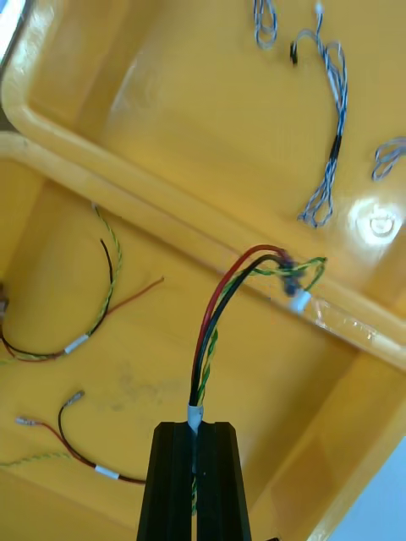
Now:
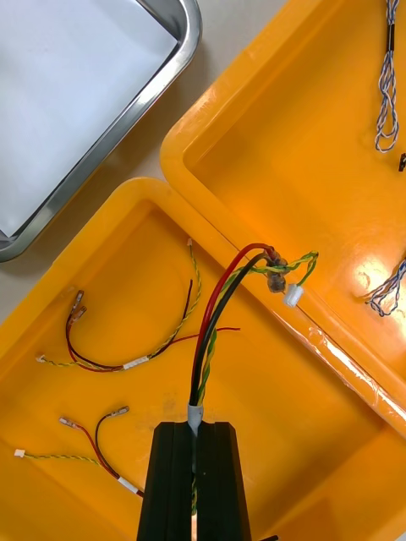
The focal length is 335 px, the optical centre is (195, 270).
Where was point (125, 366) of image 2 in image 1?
[67, 349]
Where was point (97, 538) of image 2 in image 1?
[90, 533]
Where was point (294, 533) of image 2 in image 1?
[289, 482]
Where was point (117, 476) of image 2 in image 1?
[93, 465]
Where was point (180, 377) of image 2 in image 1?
[127, 347]
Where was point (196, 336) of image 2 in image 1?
[130, 300]
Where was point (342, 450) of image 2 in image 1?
[321, 384]
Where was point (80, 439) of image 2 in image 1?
[46, 436]
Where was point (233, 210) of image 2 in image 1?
[129, 156]
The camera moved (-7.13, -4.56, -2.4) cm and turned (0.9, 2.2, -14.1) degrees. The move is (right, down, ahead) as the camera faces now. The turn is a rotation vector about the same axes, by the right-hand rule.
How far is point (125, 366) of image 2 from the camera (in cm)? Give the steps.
Same point in image 1: (67, 349)
Lens distortion: small
Without the rotation = (67, 349) rotated by (-0.9, -2.2, 14.1) degrees = (35, 320)
Disparity in x = 35 - 125 = -90 px
Pixels from centre = 35 - 195 = -160 px
Depth = (focal length * move right - pixels from centre * move ahead) / disparity = (335 * (-7.13) - (-160) * (-2.4)) / (-90) = (-2388.55 - 384) / (-90) = -2772.55 / (-90) = 30.8 cm
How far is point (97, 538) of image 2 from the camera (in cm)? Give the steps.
Same point in image 1: (90, 533)
Lens distortion: too large to triangulate
Depth by eye ≈ 32.3 cm
